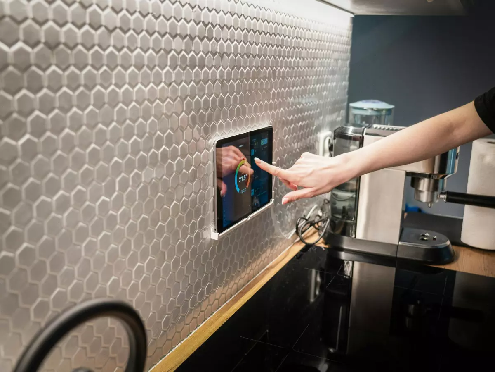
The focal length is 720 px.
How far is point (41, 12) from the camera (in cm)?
93.6
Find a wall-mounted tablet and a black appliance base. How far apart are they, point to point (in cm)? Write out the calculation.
Wall-mounted tablet: pixel (242, 176), depth: about 136.0 cm
Black appliance base: pixel (405, 248), depth: about 162.7 cm
Difference across the image: about 39.8 cm
Depth difference = 162.7 - 136.0 = 26.7 cm
Total distance = sqrt(difference across the image^2 + depth difference^2) = sqrt(39.8^2 + 26.7^2) = 47.9 cm
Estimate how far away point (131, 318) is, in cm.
93.3
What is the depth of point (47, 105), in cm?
95.7
